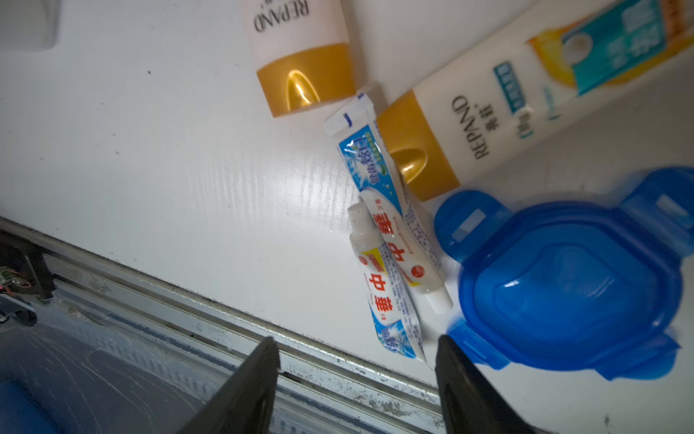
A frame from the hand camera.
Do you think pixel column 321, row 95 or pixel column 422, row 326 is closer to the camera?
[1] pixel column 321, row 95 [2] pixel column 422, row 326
1
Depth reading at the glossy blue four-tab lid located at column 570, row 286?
5 in
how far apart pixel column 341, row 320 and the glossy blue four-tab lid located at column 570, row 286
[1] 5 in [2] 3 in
1
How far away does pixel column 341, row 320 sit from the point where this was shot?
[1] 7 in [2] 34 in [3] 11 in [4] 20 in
1
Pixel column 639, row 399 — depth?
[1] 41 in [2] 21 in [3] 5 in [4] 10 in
3
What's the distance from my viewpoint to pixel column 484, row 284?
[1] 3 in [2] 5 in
2
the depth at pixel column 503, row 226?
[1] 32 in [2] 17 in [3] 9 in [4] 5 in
4
